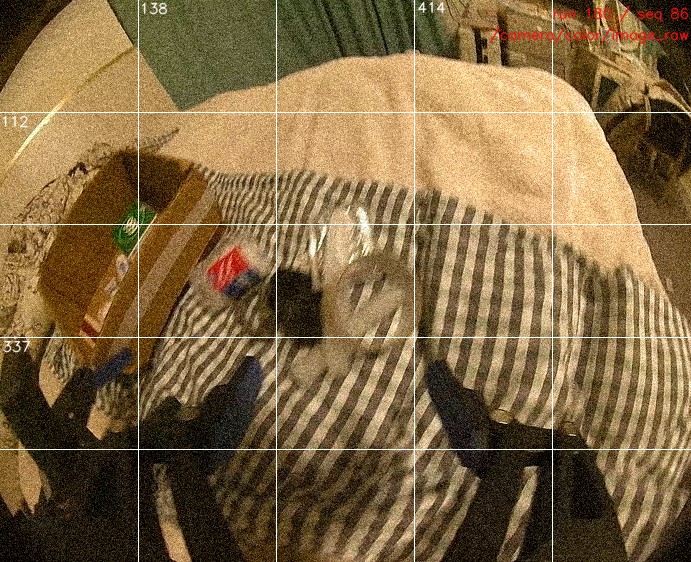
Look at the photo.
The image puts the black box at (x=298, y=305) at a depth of 231 millimeters.
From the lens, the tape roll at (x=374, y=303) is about 232 millimeters away.
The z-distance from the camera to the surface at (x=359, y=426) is 198 millimeters.
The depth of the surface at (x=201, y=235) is 317 millimeters.
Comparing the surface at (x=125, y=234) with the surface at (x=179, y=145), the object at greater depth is the surface at (x=179, y=145).
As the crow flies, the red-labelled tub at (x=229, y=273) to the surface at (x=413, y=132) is 293 millimeters.
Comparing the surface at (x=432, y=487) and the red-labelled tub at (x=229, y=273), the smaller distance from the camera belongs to the surface at (x=432, y=487).
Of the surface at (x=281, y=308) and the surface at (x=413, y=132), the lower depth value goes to the surface at (x=281, y=308).
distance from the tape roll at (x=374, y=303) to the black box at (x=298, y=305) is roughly 66 millimeters
